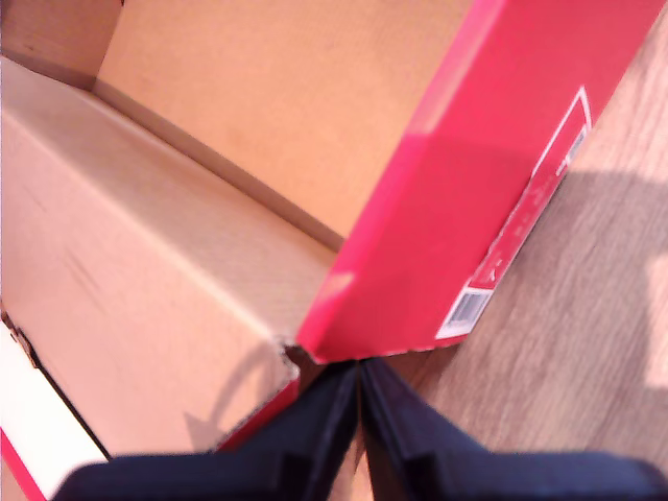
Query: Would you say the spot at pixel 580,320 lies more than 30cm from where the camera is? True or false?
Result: False
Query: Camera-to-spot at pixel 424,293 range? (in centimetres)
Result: 12.4
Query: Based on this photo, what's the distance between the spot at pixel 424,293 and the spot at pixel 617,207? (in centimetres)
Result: 9.8
